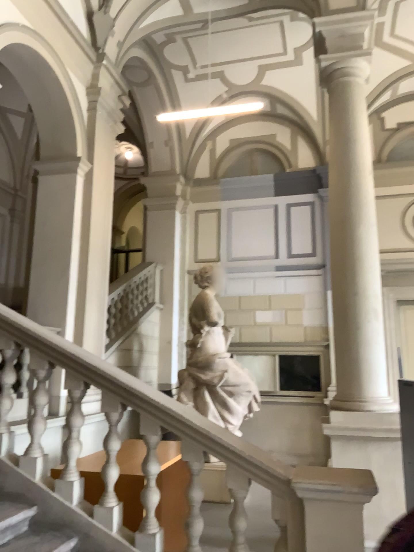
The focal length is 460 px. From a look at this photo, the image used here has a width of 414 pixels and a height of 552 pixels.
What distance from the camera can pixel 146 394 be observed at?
2816 mm

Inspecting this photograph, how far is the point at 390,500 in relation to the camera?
2.88 meters

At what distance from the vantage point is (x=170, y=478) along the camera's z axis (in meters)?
2.73

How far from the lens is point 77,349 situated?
2.99m

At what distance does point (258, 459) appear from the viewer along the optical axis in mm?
2623

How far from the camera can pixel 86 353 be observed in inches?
117

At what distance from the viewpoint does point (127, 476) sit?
2922 millimetres

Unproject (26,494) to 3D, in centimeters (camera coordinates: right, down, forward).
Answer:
(-112, 139, 288)

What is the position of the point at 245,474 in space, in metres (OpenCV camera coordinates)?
(0.23, 1.17, 2.66)

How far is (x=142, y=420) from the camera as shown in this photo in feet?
9.75

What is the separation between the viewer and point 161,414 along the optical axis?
2785 millimetres

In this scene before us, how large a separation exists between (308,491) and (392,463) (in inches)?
32.8

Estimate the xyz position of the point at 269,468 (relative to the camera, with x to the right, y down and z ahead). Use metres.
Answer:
(0.35, 1.09, 2.56)

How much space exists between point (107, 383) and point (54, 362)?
0.42 metres
